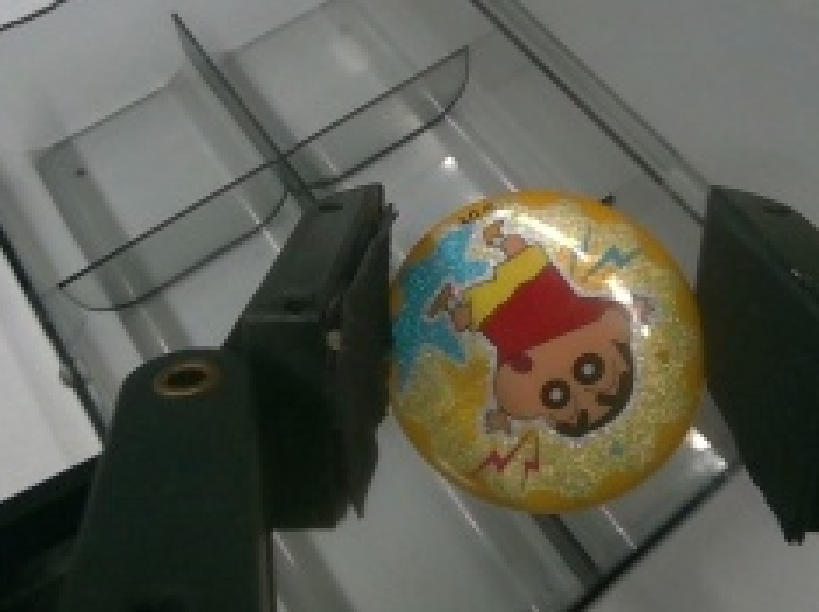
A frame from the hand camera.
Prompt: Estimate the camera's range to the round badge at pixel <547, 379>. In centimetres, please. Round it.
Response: It's roughly 9 cm from the lens.

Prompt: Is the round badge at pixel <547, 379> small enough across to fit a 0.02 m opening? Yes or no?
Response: no

